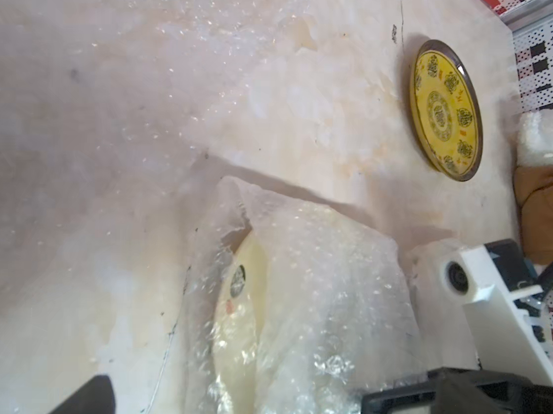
Tell me which is closer to the gripper: the bubble wrap at (339,340) or the round yellow dark-rimmed ceramic plate at (445,107).
=> The bubble wrap.
